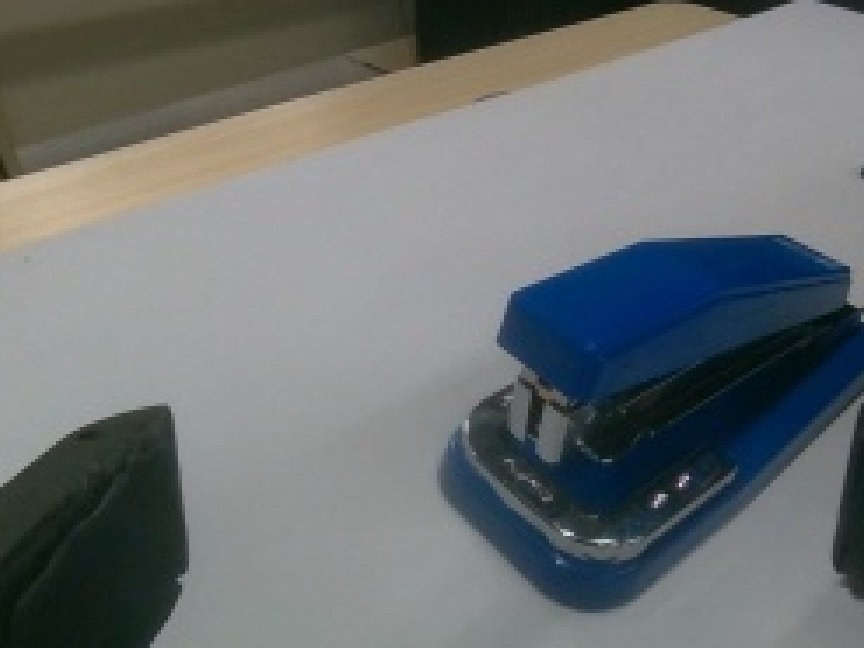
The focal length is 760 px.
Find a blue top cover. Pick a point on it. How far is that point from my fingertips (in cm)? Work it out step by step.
Where the fingertips would meet: at (495, 443), depth ~ 11.4 cm
Blue top cover: at (662, 302), depth ~ 15.3 cm
Ahead = object depth - fingertip depth = 15.3 - 11.4 = 3.9 cm
Right of the fingertips ~ 3.7 cm
Down from the fingertips ~ -2.6 cm
Total distance = sqrt(ahead**2 + right**2 + down**2) = sqrt(3.9**2 + 3.7**2 + (-2.6)**2) = 6.0 cm
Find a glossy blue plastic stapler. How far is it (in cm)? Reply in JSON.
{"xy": [694, 348], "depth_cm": 16.2}
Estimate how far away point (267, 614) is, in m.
0.163
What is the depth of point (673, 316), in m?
0.151
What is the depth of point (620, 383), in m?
0.147
